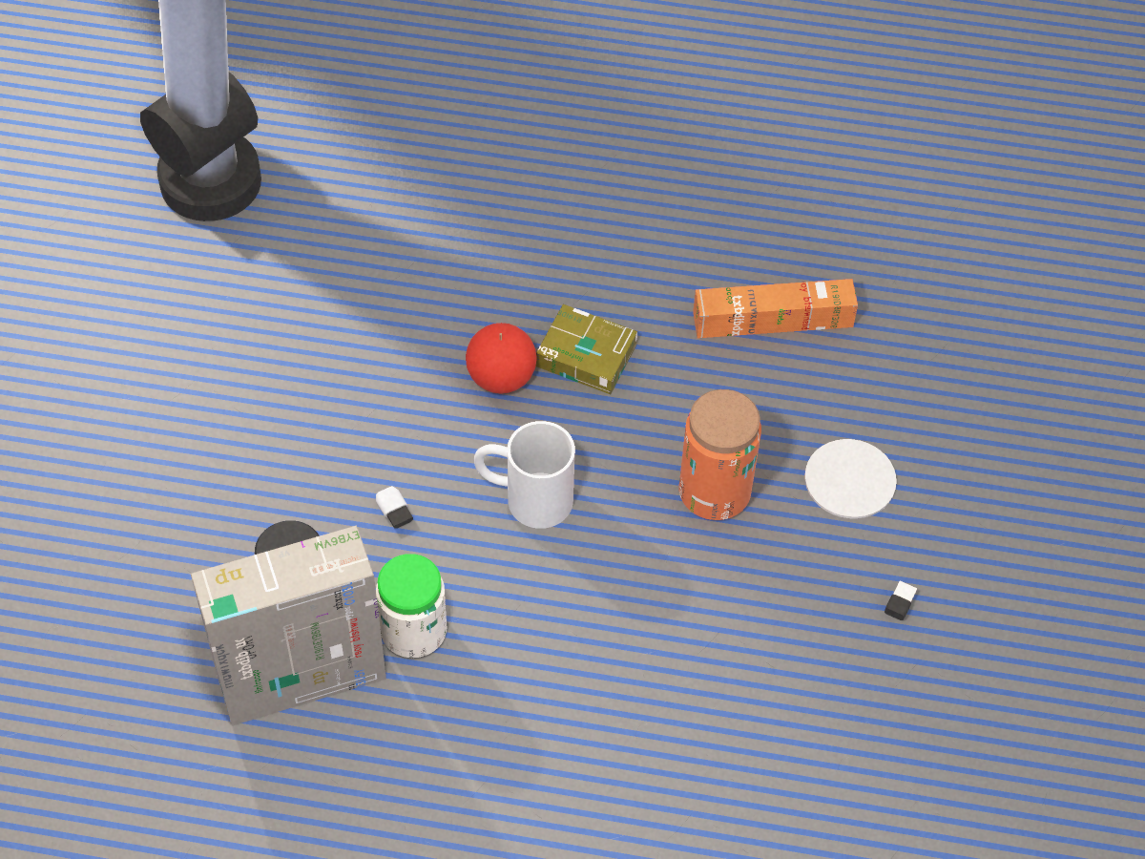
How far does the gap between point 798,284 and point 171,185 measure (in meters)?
0.717

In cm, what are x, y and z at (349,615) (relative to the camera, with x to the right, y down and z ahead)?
(-20.9, 17.4, 207.0)

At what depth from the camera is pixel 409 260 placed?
2.489 m

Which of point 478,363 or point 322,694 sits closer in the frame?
point 322,694

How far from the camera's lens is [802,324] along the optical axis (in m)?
2.433

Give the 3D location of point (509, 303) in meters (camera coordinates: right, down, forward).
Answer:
(-0.071, -0.140, 2.458)

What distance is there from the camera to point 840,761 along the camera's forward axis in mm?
2164

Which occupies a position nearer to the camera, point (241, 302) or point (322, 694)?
point (322, 694)

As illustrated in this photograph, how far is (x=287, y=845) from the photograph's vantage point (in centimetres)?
210.7

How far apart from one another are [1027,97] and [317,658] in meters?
1.129

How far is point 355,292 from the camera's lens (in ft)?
8.081

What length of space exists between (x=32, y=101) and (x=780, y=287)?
91.7cm

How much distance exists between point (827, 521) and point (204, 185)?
80.0 cm

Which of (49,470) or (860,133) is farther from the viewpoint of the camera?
(860,133)

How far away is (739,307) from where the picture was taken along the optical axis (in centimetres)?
240.7

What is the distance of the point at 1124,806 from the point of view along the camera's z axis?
2143mm

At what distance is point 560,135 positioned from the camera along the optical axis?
259.3 centimetres

